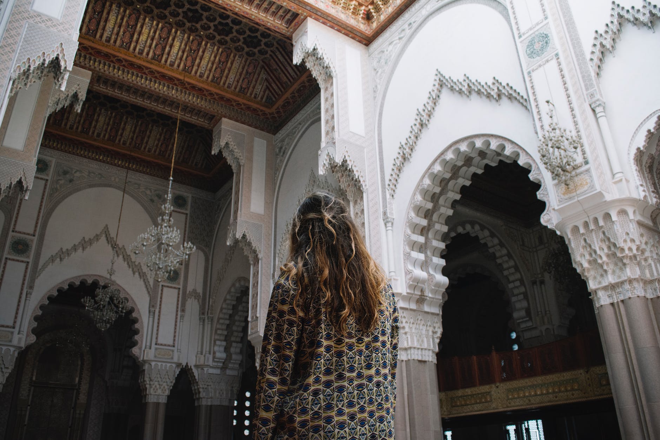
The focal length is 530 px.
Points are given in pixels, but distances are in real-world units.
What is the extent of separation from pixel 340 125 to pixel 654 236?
3706 mm

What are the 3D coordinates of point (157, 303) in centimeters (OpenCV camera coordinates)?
(-327, 158, 1002)

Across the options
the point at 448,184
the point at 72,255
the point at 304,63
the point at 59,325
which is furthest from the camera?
the point at 59,325

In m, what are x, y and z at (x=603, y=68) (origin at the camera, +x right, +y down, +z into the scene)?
(2.33, -1.29, 4.50)

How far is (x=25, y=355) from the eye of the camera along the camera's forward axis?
38.5 feet

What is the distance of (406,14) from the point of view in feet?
22.9

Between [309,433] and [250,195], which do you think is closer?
[309,433]

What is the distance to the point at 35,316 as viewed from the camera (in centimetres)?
867

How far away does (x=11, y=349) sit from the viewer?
8.23 m

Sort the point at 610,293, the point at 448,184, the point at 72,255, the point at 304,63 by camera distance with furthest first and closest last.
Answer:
the point at 72,255 > the point at 304,63 > the point at 448,184 > the point at 610,293

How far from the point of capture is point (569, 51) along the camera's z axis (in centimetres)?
470

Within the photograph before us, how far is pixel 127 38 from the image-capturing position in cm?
796

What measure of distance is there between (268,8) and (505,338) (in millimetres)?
8561

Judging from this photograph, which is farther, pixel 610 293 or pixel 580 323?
pixel 580 323

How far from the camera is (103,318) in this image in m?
8.91

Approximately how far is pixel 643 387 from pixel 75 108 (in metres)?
6.78

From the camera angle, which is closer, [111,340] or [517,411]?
[517,411]

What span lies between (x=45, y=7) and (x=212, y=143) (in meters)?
5.35

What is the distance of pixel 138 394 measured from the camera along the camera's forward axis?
41.2ft

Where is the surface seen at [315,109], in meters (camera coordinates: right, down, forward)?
(-0.24, -1.77, 8.47)

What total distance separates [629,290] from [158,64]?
7093 millimetres

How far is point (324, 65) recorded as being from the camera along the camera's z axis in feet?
22.8

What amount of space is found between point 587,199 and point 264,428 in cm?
375
